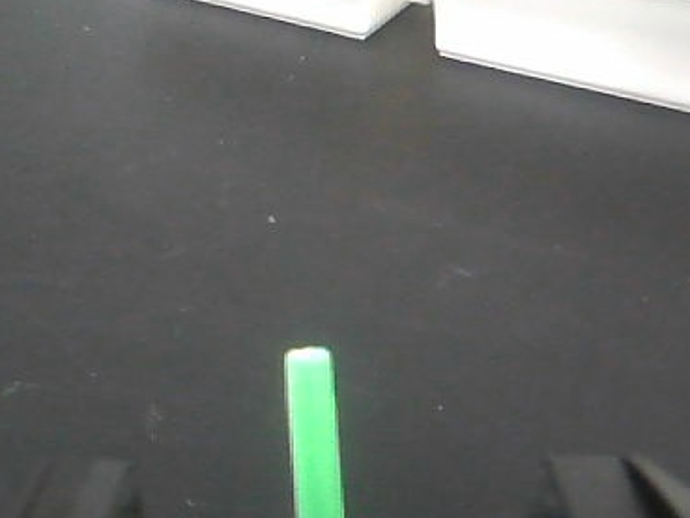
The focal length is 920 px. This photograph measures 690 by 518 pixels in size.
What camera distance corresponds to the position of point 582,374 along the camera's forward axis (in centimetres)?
24.6

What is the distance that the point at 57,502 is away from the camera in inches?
3.70

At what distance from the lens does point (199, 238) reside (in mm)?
299

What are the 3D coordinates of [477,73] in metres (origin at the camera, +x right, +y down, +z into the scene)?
(0.055, -0.077, 0.385)

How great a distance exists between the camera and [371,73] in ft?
1.273

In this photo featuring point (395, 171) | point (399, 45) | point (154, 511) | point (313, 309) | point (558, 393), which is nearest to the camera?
point (154, 511)

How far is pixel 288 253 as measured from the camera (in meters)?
0.292

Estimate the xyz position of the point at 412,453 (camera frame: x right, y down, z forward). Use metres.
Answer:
(0.017, 0.048, 0.226)

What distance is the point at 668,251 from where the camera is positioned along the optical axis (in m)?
0.288

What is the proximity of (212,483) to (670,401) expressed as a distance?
0.118 meters

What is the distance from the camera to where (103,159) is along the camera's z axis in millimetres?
339

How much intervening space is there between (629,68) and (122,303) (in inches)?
8.29

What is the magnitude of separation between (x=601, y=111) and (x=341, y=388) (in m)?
0.175

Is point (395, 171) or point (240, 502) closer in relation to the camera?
point (240, 502)

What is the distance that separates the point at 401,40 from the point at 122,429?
0.241 m

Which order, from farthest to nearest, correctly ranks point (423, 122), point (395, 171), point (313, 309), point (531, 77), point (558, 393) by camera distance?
point (531, 77), point (423, 122), point (395, 171), point (313, 309), point (558, 393)

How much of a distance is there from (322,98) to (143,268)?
0.399ft

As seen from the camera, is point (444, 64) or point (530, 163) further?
point (444, 64)

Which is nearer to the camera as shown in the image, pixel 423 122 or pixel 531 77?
pixel 423 122

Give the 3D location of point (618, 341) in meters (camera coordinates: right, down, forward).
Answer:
(0.076, 0.023, 0.256)

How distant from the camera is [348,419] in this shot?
23.5 cm

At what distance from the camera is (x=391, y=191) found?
318 mm

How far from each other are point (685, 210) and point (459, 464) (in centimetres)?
13.4
